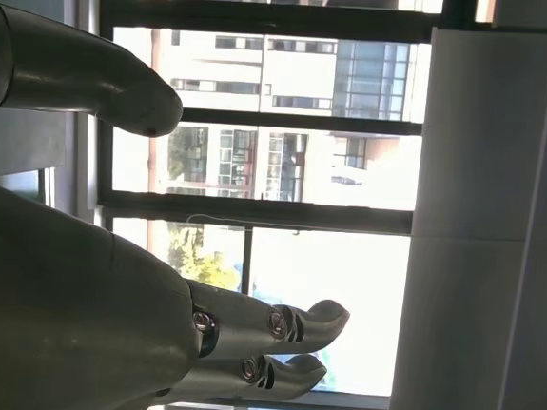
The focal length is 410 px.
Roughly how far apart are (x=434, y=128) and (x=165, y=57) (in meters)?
1.615

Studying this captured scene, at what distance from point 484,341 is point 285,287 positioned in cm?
118.7

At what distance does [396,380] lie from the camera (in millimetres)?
2536

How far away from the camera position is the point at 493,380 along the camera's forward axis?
2.518m

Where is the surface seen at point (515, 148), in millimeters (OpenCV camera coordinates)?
(1271, -297, 2266)

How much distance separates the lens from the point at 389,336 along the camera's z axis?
8.862 feet

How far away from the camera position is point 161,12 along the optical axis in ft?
7.477

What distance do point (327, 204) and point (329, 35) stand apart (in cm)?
99.9

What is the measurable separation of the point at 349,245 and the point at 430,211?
52.1 centimetres

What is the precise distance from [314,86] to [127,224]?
57.95 inches

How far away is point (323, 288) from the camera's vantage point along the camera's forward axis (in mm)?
2660

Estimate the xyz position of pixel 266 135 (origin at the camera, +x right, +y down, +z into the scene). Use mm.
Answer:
(-45, -429, 2543)

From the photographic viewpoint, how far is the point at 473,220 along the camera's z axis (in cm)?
234.2

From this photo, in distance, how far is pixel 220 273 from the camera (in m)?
2.659

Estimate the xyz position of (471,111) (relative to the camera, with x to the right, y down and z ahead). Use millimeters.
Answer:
(1039, -493, 2248)

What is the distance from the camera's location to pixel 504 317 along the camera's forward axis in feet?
8.014

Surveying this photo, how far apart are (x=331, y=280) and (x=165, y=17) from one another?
1872mm

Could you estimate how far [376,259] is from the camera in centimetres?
261.2
